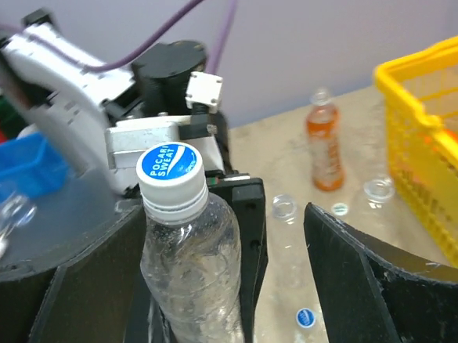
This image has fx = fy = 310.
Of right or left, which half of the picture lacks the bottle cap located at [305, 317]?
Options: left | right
left
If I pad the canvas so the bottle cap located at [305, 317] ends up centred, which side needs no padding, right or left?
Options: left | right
left
